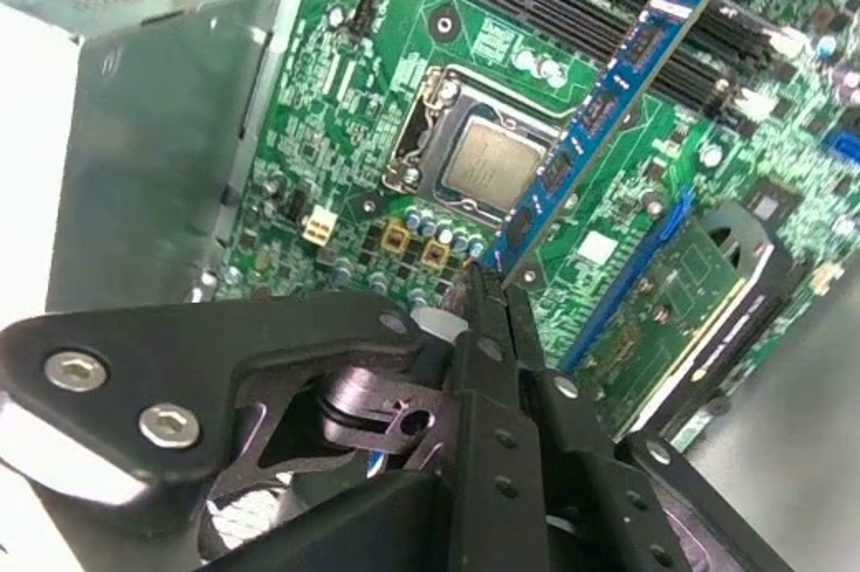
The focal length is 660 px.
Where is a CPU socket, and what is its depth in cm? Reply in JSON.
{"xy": [468, 149], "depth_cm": 25.2}
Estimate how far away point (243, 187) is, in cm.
27.8
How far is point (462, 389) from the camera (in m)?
0.111
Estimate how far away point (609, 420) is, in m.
0.250
